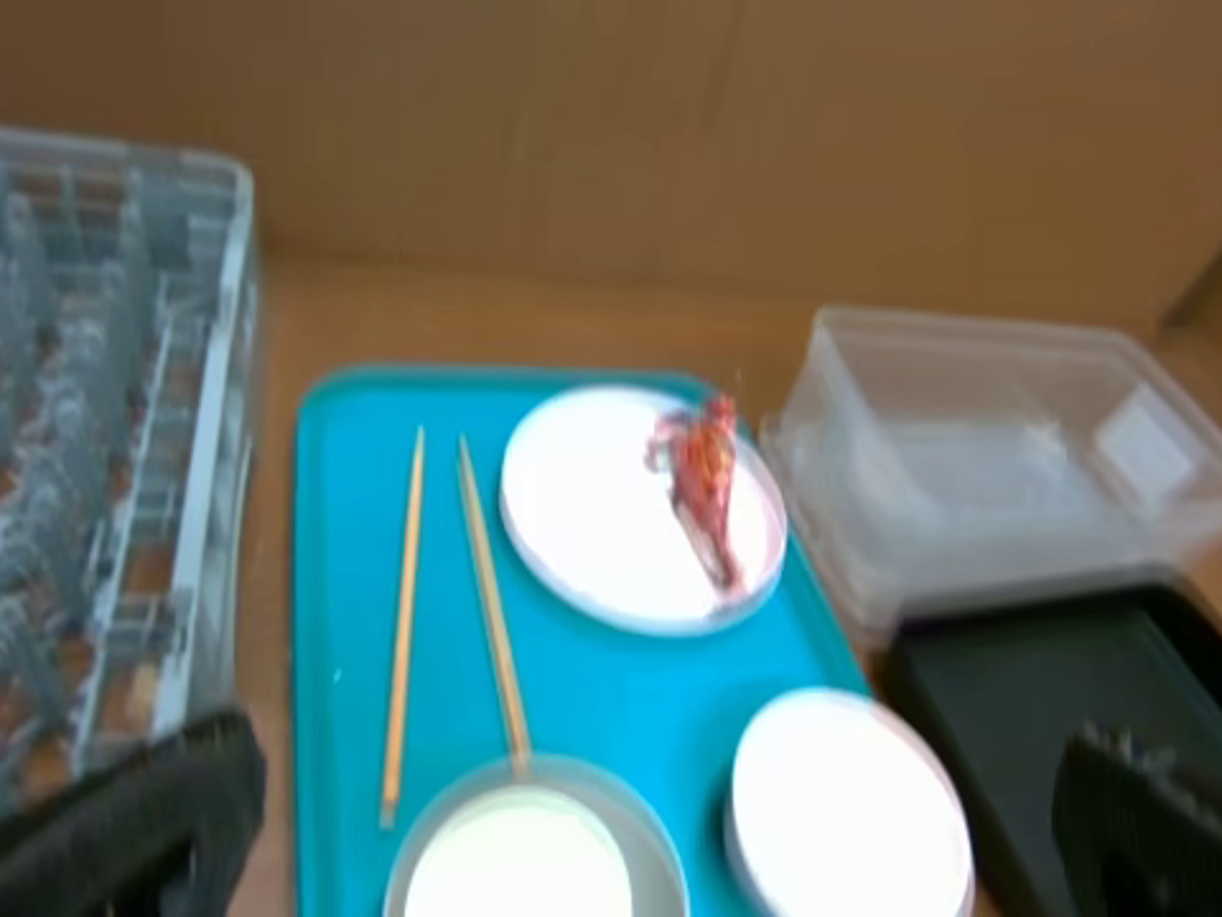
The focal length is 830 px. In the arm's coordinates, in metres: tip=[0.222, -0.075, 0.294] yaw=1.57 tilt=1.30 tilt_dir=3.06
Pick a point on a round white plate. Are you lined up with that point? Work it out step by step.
Round white plate: at (589, 513)
Going straight down, the gripper lands: below the picture
Offset right in the picture: about 0.039 m
Offset up in the picture: about 0.319 m
Picture right, in the arm's axes = (cos(yaw), sin(yaw)) = (cos(1.57), sin(1.57)) = (0.001, 1.000)
Picture up, in the arm's axes = (-sin(yaw), cos(yaw)) = (-1.000, 0.001)
Move = offset right * picture right + offset up * picture up = 0.039 * (0.001, 1.000) + 0.319 * (-1.000, 0.001) = (-0.319, 0.039) m
Target = tip + move = (0.222, -0.075) + (-0.319, 0.039) = (-0.097, -0.036) m
Distance to move = sqrt((-0.319)^2 + 0.039^2) = 0.321 m
Lined up (within 0.02 m)? 0.321 >= 0.02, so no
